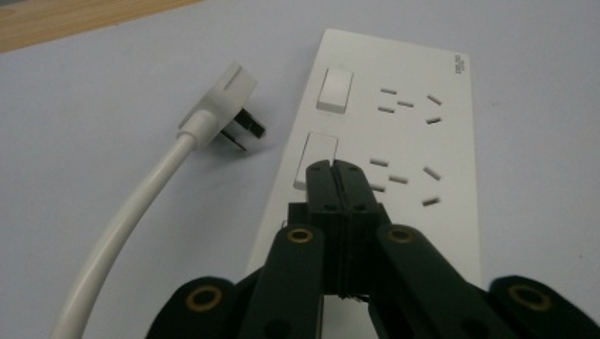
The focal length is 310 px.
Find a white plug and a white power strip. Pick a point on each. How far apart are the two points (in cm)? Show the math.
White plug: at (225, 108), depth ~ 13.5 cm
White power strip: at (395, 133), depth ~ 14.3 cm
Gap across the image ~ 7.8 cm
Depth gap = 14.3 - 13.5 = 0.8 cm
Total distance = sqrt(gap across the image**2 + depth gap**2) = sqrt(7.8**2 + 0.8**2) = 7.8 cm
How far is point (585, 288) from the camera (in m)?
0.14
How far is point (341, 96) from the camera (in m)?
0.15
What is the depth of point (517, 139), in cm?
17.5
